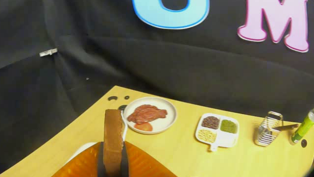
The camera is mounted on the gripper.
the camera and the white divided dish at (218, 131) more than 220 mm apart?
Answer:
Yes
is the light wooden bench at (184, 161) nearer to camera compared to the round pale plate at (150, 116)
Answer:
Yes
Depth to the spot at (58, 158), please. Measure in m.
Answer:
0.395 m
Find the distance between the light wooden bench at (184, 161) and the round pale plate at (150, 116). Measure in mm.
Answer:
233 mm
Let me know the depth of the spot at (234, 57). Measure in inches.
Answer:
22.2 in
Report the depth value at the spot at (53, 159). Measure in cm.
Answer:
38.8 cm
